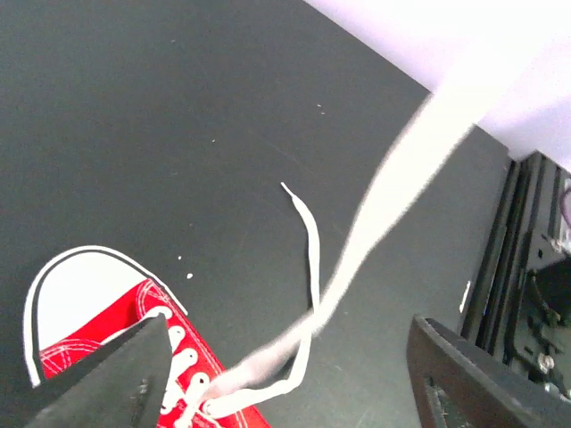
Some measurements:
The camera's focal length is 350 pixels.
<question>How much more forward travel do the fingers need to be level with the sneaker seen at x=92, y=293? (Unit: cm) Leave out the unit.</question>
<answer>9.3</answer>
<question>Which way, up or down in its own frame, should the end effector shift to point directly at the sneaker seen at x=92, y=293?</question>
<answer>down</answer>
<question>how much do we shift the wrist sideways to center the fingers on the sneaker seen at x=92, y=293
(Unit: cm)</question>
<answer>left by 11.8</answer>
